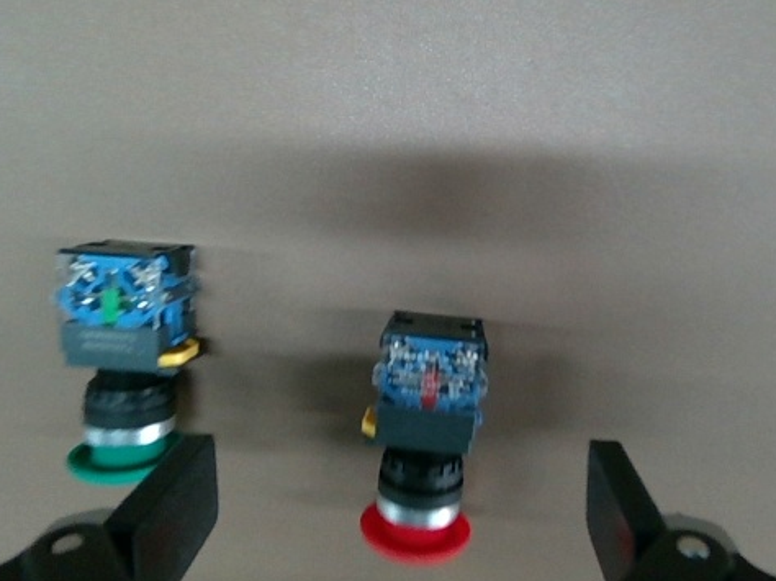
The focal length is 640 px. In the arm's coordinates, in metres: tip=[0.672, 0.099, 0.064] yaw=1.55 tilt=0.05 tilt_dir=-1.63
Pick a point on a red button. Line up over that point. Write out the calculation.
Red button: at (424, 439)
Spot straight below the gripper: (419, 400)
Gap right in the picture ≈ 0.001 m
Gap up in the picture ≈ -0.014 m
Picture right, in the arm's axes = (cos(yaw), sin(yaw)) = (cos(1.55), sin(1.55)) = (0.021, 1.000)
Picture up, in the arm's axes = (-sin(yaw), cos(yaw)) = (-1.000, 0.021)
Move = gap right × picture right + gap up × picture up = 0.001 × (0.021, 1.000) + (-0.014) × (-1.000, 0.021) = (0.014, 0.001) m
Target = tip + move = (0.672, 0.099) + (0.014, 0.001) = (0.686, 0.100) m
Length of the move = √(0.014² + 0.001²) = 0.014 m
Lined up to begin with (within 0.02 m)? 0.014 < 0.02, so yes
